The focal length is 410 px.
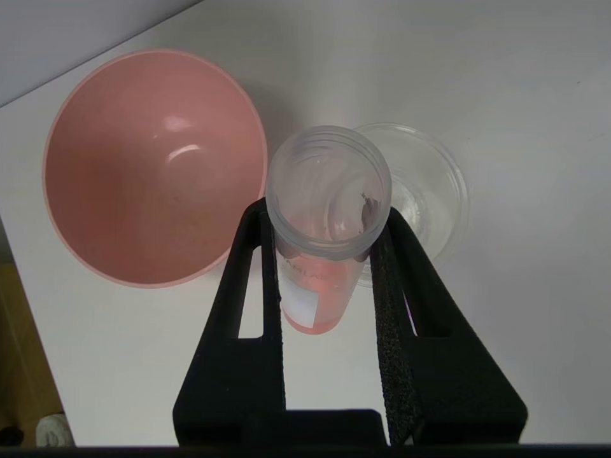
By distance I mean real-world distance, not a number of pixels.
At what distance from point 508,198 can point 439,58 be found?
11.6 cm

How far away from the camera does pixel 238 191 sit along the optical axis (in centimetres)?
31.0

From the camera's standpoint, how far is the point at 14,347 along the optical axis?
1.161 m

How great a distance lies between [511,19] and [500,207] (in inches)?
5.46

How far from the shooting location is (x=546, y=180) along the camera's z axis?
297 mm

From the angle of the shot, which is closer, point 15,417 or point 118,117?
point 118,117

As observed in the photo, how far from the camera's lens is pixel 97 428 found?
0.331 m

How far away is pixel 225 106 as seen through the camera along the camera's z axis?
280mm

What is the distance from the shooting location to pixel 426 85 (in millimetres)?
310

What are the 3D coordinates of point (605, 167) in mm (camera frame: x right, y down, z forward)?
(209, -43, 293)

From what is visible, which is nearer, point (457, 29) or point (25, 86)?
point (457, 29)

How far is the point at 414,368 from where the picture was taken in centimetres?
7.3

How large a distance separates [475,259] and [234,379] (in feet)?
0.872

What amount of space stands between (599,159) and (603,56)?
0.242 feet

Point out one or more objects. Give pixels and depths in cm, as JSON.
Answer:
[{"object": "pink bowl", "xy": [152, 165], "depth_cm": 31.6}, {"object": "container", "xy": [426, 191], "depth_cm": 30.6}]

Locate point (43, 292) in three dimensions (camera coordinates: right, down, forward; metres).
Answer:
(-0.226, 0.055, 0.343)

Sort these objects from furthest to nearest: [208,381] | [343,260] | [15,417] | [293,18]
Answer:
1. [15,417]
2. [293,18]
3. [343,260]
4. [208,381]

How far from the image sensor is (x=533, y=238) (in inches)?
11.67
